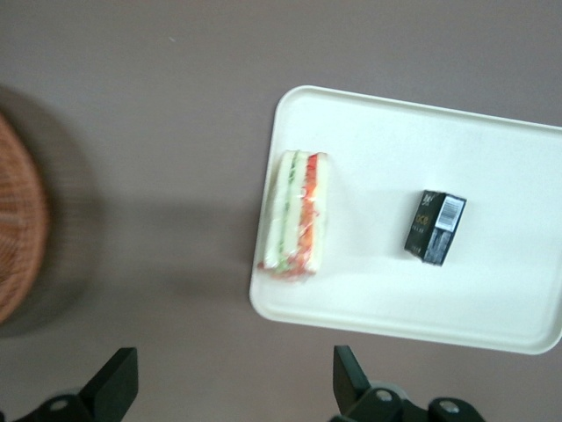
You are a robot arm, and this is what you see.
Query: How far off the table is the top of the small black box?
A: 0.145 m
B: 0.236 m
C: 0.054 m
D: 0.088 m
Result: C
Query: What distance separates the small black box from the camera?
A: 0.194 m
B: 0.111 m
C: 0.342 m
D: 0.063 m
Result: C
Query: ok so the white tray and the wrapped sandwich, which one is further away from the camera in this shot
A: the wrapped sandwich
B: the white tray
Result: B
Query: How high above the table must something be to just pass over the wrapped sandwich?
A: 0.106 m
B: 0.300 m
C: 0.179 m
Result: A
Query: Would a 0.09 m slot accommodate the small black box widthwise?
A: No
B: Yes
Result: B
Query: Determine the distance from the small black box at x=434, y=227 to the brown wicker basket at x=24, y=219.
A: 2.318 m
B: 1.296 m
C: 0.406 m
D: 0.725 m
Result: C
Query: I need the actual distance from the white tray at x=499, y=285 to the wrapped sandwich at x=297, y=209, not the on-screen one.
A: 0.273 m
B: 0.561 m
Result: A
